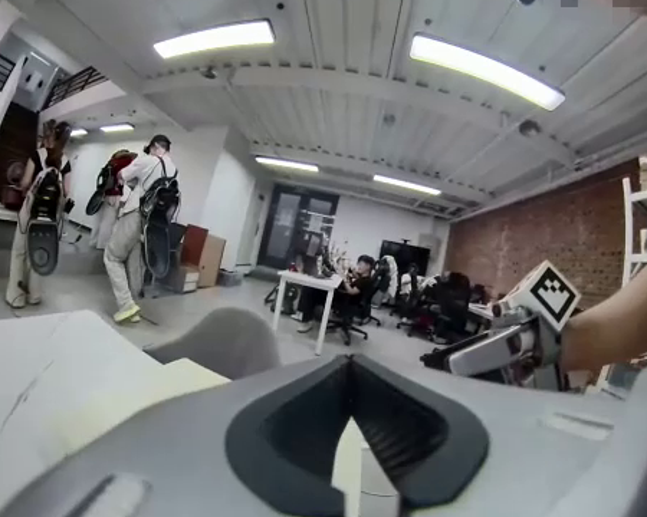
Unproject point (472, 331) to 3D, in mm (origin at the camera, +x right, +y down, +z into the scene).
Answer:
(1963, 996, 2431)

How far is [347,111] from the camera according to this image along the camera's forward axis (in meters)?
2.49

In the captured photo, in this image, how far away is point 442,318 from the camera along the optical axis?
223.6 centimetres

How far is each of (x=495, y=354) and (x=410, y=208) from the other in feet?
15.53

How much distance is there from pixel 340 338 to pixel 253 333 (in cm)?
227.2

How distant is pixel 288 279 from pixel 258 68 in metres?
2.38

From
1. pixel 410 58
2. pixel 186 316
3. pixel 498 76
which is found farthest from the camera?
pixel 186 316

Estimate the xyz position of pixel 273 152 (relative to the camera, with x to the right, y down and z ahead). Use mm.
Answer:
(-1022, -2111, 4037)

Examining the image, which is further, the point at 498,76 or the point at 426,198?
the point at 426,198

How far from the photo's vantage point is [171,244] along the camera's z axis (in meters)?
2.75

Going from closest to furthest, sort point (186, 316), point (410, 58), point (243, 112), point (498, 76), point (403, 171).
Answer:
point (498, 76)
point (410, 58)
point (186, 316)
point (243, 112)
point (403, 171)

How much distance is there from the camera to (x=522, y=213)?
8.349 feet

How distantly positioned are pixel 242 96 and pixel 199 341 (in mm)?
3235

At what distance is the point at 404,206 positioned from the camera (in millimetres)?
4385

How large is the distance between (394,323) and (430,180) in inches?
113.02

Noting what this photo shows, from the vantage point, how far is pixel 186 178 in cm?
336.1

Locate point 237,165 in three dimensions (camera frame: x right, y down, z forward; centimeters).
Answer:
(-169.1, -179.1, 389.9)

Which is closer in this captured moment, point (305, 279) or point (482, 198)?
point (305, 279)

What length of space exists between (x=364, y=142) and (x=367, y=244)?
2128 mm

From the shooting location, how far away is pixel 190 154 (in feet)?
11.04

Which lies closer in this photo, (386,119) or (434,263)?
(386,119)

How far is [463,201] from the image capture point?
13.199 feet

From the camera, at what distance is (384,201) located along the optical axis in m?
4.46
